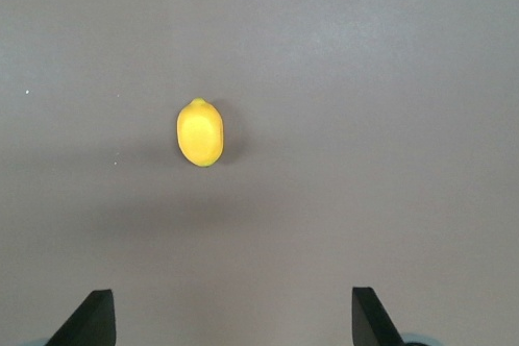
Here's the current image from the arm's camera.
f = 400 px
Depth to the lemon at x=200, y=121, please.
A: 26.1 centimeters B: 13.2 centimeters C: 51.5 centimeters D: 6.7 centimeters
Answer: C
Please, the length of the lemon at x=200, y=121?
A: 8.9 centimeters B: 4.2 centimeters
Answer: A
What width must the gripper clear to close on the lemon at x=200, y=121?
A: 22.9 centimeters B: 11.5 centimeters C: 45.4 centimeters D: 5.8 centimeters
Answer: D
